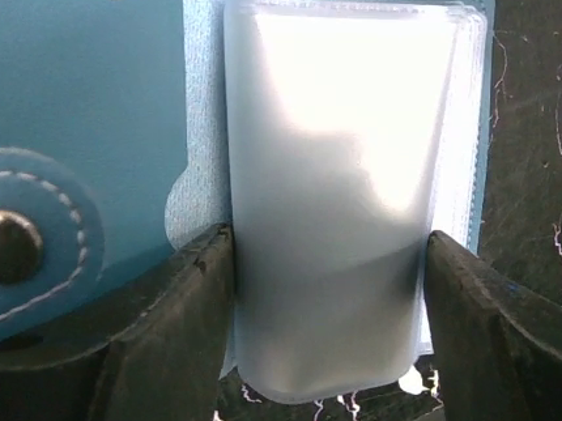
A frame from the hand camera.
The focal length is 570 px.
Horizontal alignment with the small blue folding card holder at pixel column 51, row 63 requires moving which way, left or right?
left
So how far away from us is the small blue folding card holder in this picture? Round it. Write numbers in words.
ten centimetres
